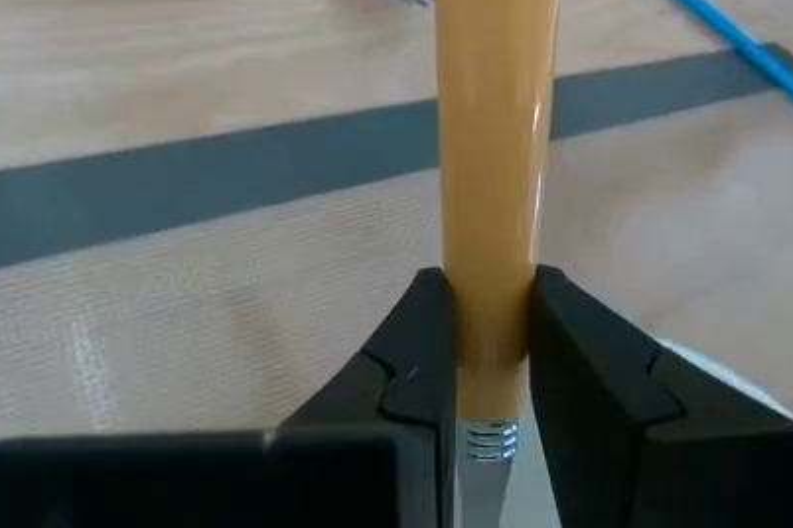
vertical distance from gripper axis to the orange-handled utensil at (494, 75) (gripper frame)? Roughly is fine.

up: 4 centimetres

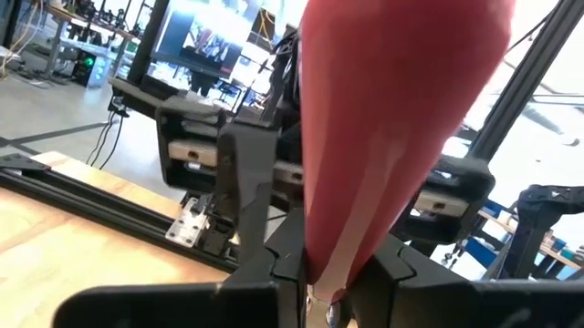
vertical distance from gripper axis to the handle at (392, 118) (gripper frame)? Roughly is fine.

up: 5 centimetres

